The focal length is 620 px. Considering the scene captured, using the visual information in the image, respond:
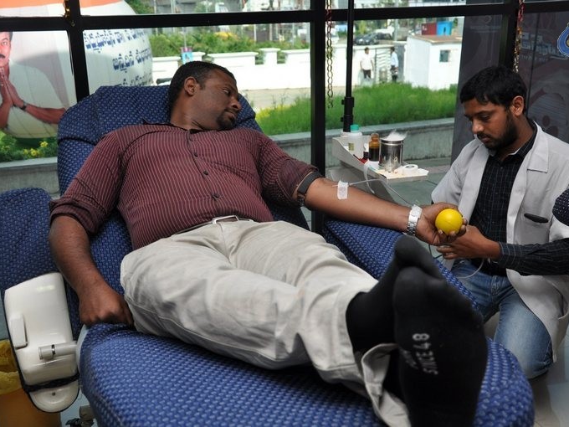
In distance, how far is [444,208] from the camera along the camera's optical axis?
5.84 ft

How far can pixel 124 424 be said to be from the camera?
1093 millimetres

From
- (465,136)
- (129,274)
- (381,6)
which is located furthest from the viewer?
(465,136)

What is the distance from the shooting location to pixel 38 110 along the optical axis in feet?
7.51

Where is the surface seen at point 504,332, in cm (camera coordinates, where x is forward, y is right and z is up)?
(194, 69, -37)

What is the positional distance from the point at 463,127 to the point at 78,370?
2289mm

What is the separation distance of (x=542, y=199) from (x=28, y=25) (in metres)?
1.69

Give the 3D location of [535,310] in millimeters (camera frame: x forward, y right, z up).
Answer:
(1923, 778, -299)

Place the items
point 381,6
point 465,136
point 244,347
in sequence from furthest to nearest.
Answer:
point 465,136
point 381,6
point 244,347

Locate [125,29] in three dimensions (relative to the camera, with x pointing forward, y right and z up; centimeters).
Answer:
(217, -55, 64)

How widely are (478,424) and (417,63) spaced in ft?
8.62

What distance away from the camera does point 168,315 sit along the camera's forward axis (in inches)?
54.2

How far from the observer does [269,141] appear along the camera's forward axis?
2126 millimetres

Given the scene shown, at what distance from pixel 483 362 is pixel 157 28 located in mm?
1674

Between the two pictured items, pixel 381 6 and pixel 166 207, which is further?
pixel 381 6

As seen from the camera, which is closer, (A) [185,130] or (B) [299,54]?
(A) [185,130]

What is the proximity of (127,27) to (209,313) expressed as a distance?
122cm

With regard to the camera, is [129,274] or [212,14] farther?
[212,14]

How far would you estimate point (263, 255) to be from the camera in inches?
62.7

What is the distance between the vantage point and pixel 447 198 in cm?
215

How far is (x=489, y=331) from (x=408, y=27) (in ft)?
4.88

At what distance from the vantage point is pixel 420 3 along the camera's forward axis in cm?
282

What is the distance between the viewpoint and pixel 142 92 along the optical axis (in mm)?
2160
